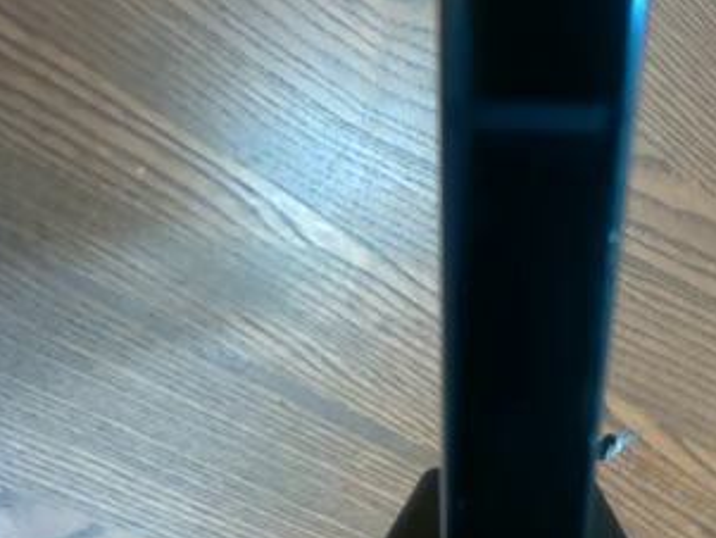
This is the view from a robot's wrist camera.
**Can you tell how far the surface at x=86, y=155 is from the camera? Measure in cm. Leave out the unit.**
32.1

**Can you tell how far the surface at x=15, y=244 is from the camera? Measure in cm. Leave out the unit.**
32.2

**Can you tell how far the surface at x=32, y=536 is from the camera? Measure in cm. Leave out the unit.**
34.8

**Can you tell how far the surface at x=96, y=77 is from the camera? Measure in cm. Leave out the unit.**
31.5

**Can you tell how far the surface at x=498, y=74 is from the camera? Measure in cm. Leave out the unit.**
4.3

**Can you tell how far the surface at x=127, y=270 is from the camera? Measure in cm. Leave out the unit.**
33.4

